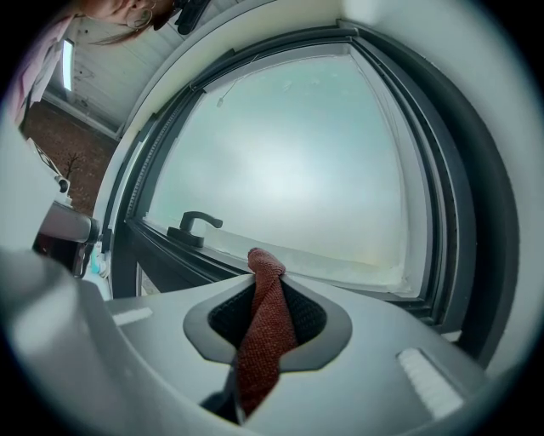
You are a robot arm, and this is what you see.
Query: In this image, which is closer: the cloth near (262,333) or the spot at (155,191)?
[1] the spot at (155,191)
[2] the cloth near (262,333)
Result: [2] the cloth near (262,333)
Query: is the camera less than 10 cm away from the spot at (354,143)
[1] No
[2] Yes
Result: [1] No
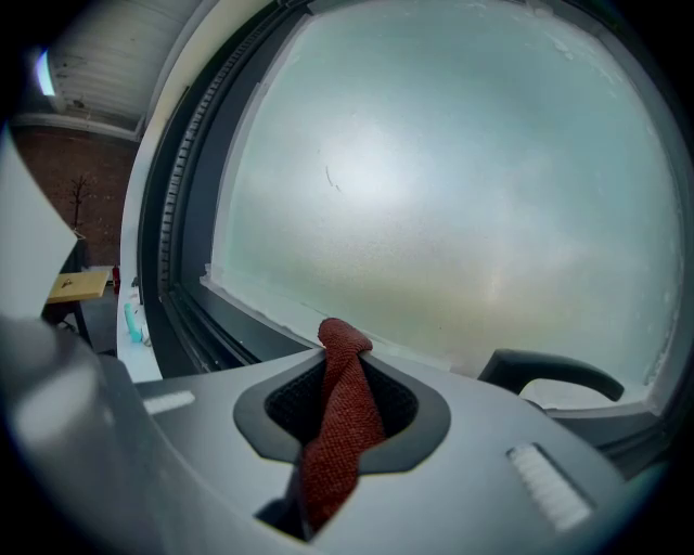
Query: In this image, which is closer: the spot at (247,311) or the spot at (387,156)?
[1] the spot at (387,156)
[2] the spot at (247,311)
Result: [1] the spot at (387,156)
Query: is the camera less than 4 cm away from the spot at (411,134)
[1] Yes
[2] No
Result: [2] No
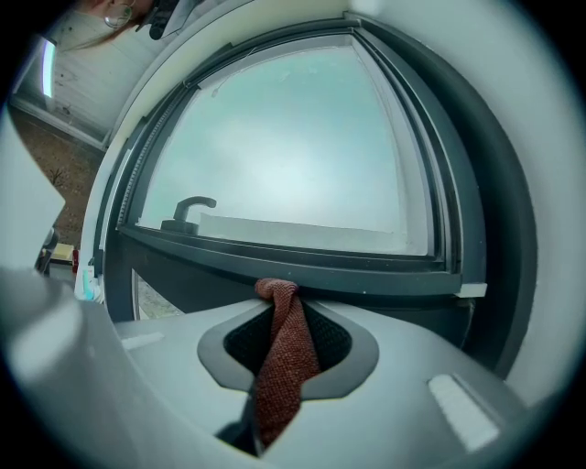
Query: In this image, which is closer: the spot at (206,200) or the spot at (421,260)?
[1] the spot at (421,260)
[2] the spot at (206,200)
Result: [1] the spot at (421,260)
Query: is the camera less than 10 cm away from the spot at (301,245)
[1] No
[2] Yes
Result: [1] No
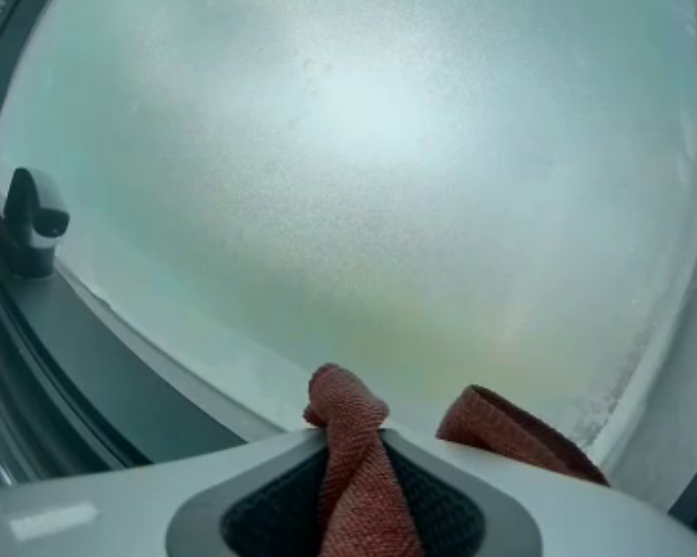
Query: In this image, which is closer: the spot at (557,74) or the spot at (161,192)?
[1] the spot at (557,74)
[2] the spot at (161,192)
Result: [1] the spot at (557,74)
Query: is the camera less than 21 cm away from the spot at (328,377)
[1] Yes
[2] No
Result: [1] Yes
